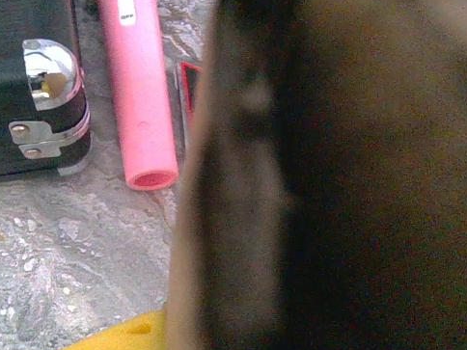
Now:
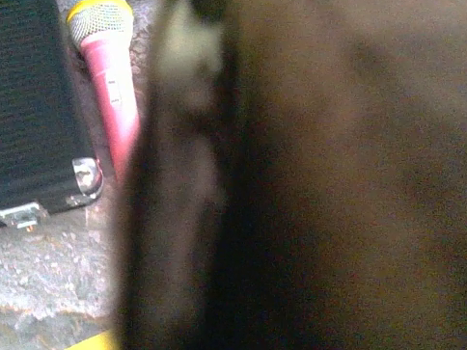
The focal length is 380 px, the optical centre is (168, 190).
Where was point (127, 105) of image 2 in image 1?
[145, 28]
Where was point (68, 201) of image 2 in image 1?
[17, 138]
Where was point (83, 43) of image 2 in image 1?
out of view
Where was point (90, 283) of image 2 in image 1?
[46, 311]
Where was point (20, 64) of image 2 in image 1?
out of view
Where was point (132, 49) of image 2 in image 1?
out of view
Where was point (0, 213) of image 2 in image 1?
out of view
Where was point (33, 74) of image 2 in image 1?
out of view
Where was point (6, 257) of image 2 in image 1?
out of view
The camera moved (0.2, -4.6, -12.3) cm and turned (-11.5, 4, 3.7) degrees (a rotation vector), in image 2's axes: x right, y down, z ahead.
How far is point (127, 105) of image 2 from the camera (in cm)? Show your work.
Match in image 1: (145, 28)
Lens distortion: small
Without the rotation = (145, 28) rotated by (11.5, -4, -3.7) degrees = (99, -71)
Parallax in y = -71 - 105 = -176 px
Pixels from centre = -71 - 190 = -261 px
Depth = (focal length · move down - pixels from centre · move ahead) / parallax = (380 · (-4.6) - (-261) · (-12.3)) / (-176) = (-1748 - 3210.3) / (-176) = -4958.3 / (-176) = 28.2 cm
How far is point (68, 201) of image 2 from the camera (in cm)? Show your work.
Match in image 1: (17, 138)
Lens distortion: small
Without the rotation = (17, 138) rotated by (11.5, -4, -3.7) degrees = (-29, 66)
Parallax in y = 66 - 201 = -135 px
Pixels from centre = 66 - 190 = -124 px
Depth = (focal length · move down - pixels from centre · move ahead) / parallax = (380 · (-4.6) - (-124) · (-12.3)) / (-135) = (-1748 - 1525.2) / (-135) = -3273.2 / (-135) = 24.2 cm
